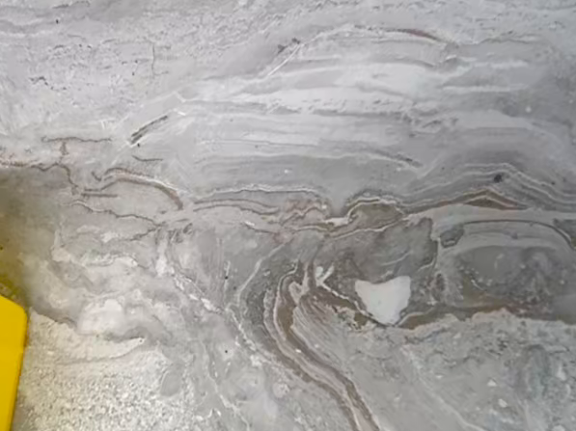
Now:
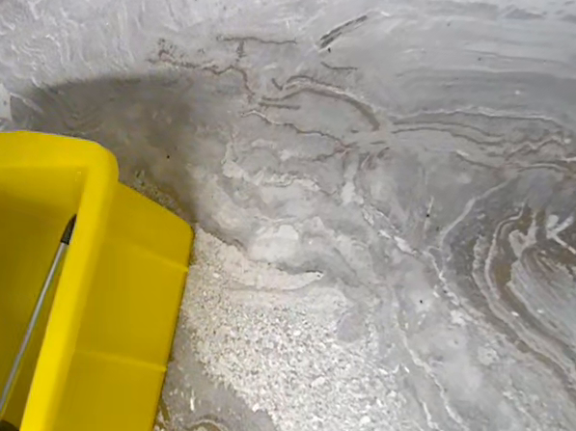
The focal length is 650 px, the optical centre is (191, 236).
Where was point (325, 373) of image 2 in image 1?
[151, 428]
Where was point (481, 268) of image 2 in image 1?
[270, 316]
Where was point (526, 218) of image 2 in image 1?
[300, 271]
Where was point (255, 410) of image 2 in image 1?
out of view
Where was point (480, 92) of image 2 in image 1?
[259, 172]
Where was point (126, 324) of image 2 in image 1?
out of view
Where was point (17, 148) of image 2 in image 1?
out of view
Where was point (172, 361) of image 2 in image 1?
out of view
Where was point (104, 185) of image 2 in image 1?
out of view
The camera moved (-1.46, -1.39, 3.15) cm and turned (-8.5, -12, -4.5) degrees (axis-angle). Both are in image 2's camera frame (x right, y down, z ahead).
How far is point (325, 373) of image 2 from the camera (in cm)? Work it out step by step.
Match in image 1: (151, 428)
Lens distortion: small, but non-square pixels can throw off triangulation
Depth by eye ≈ 25.0 cm
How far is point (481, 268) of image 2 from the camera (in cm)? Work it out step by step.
Match in image 1: (270, 316)
Lens distortion: small
Without the rotation = (270, 316) rotated by (8.5, 12, 4.5) degrees = (410, 232)
Shift in x = 410 − 481 = -71 px
Pixels from centre = 410 − 191 = 219 px
Depth = (focal length × move right − pixels from centre × move ahead) ÷ shift = (650 × (-1.46) − 219 × 3.15) ÷ (-71) = (-949 − 689.85) ÷ (-71) = -1638.85 ÷ (-71) = 23.1 cm
